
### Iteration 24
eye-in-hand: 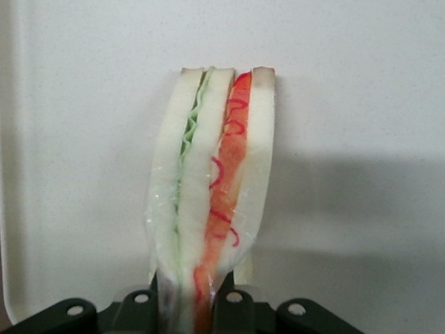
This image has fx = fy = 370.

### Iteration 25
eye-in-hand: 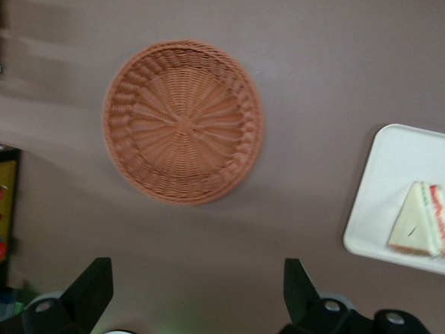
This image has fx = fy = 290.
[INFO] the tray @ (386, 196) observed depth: 22.4 inches.
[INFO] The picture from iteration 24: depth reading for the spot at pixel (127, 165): 8.2 inches.
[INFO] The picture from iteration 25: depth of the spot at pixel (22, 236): 25.5 inches.
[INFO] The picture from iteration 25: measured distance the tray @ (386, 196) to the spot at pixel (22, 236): 30.6 inches.
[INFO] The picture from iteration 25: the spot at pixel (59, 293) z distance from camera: 26.2 inches.
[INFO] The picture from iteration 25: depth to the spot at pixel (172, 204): 21.8 inches.
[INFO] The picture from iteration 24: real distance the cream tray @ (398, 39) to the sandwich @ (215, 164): 4.5 inches.
